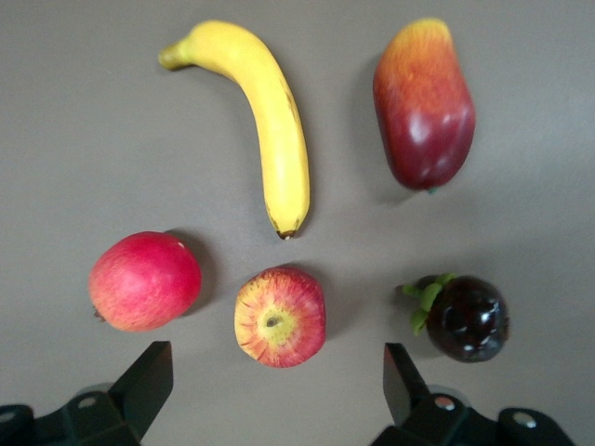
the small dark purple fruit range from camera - 0.244 meters
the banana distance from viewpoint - 0.278 meters
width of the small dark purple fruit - 0.064 meters
